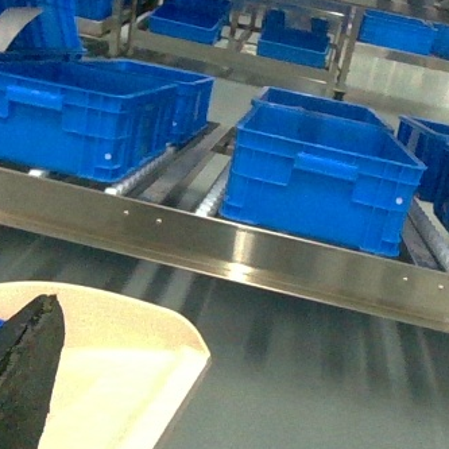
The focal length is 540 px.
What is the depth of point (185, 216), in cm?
90.0
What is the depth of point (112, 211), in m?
0.916
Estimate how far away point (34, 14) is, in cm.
133.6
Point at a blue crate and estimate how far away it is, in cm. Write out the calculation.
Position in the image: (331, 180)
Edges: (234, 156), (411, 198)
Apparent span = √((411 − 234)² + (198 − 156)²) = 182 px
True span ≈ 30.6 cm
Depth = focal length × true span / apparent span = 540 × 30.6 / 182 = 90.8 cm
